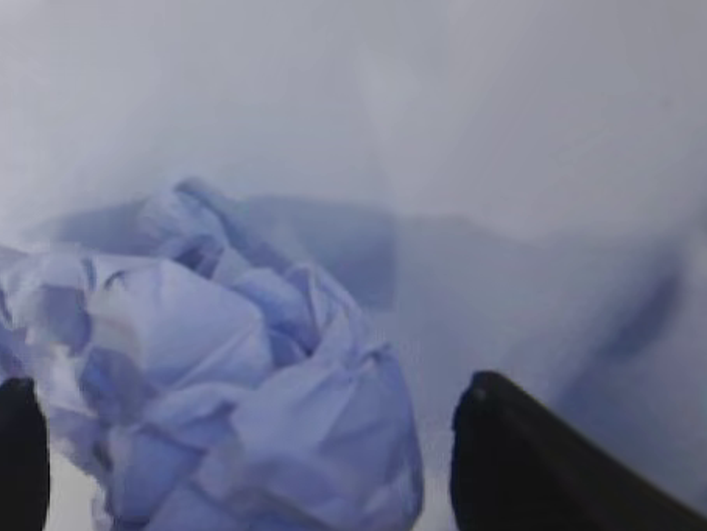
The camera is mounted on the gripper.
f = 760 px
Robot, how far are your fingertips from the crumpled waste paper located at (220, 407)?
approx. 0.025 meters
